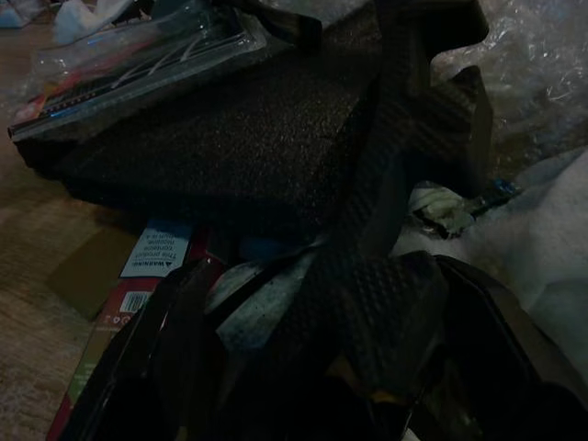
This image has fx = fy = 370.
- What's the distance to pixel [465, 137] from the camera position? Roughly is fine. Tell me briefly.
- Maybe 9 cm.
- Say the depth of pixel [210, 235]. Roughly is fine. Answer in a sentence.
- Its depth is about 15 cm.
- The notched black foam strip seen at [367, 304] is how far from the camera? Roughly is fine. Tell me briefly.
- Roughly 7 cm.
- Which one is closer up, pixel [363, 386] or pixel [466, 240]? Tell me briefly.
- Going with pixel [363, 386].
